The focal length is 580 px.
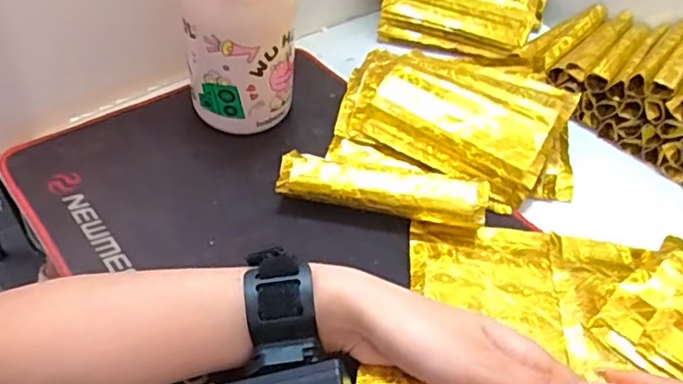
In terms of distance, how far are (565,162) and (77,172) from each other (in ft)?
1.30

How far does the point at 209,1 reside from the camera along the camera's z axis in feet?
1.63

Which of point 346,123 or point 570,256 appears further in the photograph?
point 346,123

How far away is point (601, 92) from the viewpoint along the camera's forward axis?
1.699ft

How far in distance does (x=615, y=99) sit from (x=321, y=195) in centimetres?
28.3

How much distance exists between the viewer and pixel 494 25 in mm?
598

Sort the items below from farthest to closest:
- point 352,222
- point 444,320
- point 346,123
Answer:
1. point 346,123
2. point 352,222
3. point 444,320

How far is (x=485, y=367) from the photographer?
0.941 ft

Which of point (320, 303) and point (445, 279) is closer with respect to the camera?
point (320, 303)

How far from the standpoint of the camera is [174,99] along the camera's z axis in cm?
51.3

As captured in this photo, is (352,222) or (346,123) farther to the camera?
(346,123)

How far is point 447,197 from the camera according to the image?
0.41 m

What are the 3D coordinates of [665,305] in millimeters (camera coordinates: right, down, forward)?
(201, 70, 360)

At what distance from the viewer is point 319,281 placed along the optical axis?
0.31 meters

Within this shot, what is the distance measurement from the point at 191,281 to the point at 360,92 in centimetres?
23.7

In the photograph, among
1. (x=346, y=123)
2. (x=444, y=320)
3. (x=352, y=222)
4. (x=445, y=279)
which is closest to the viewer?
(x=444, y=320)

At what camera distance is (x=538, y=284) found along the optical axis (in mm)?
403

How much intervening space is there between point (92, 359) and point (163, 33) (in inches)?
11.68

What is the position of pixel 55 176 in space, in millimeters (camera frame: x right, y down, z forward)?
(-217, -12, 442)

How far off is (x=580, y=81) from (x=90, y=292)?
44.5 cm

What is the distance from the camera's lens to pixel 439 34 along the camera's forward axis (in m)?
0.61

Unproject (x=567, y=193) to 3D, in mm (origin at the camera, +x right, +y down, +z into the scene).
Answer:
(185, 1, 475)

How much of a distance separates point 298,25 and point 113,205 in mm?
268
